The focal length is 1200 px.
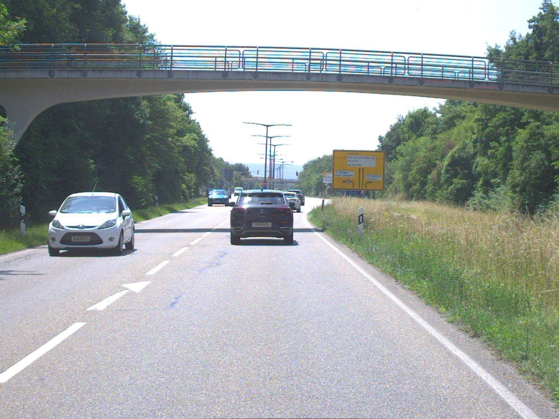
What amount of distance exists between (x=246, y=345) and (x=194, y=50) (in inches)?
1369

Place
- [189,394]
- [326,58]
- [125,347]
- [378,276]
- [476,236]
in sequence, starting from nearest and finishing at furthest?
1. [189,394]
2. [125,347]
3. [378,276]
4. [476,236]
5. [326,58]

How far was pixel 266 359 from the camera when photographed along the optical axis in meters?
10.8

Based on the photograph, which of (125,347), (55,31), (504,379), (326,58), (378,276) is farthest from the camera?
(55,31)

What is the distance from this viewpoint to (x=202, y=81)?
46959 mm

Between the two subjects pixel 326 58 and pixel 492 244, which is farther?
pixel 326 58

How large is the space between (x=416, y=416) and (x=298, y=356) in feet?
9.46

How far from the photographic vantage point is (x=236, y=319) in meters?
14.0

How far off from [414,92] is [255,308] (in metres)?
34.9

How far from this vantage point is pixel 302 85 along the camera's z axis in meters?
47.8

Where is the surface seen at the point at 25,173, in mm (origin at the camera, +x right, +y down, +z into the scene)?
(-9221, -1290, 43477)

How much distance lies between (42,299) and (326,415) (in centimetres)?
898

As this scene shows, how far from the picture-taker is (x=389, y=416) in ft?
27.0

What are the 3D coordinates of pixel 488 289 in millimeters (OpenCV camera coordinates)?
(2929, 1119, 16734)

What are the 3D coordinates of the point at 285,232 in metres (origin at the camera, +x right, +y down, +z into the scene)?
(0.16, 0.62, 32.33)

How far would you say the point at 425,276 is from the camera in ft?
62.0

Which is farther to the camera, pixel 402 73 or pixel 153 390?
pixel 402 73

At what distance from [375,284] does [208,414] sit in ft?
36.6

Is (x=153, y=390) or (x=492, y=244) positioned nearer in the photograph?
(x=153, y=390)

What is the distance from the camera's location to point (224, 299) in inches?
651

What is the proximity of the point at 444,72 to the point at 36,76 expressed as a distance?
15731mm

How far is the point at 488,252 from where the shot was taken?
829 inches

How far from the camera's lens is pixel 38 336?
12.4 m
